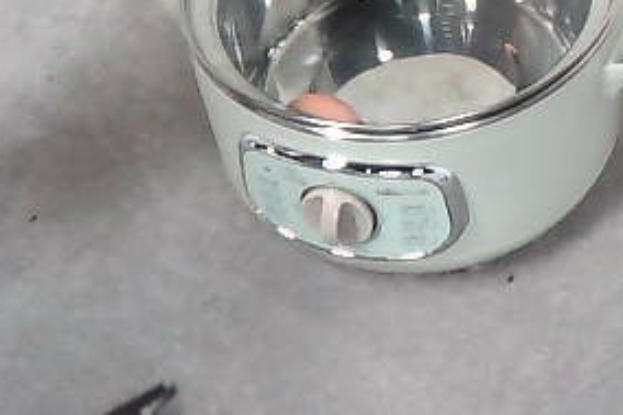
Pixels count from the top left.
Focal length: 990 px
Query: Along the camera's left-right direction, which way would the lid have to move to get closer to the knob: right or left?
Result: left
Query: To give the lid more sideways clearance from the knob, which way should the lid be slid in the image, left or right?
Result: right
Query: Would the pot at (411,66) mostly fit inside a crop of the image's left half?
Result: no
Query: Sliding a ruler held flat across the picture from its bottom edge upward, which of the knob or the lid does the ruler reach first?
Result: the knob
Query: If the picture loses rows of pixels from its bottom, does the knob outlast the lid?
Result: no
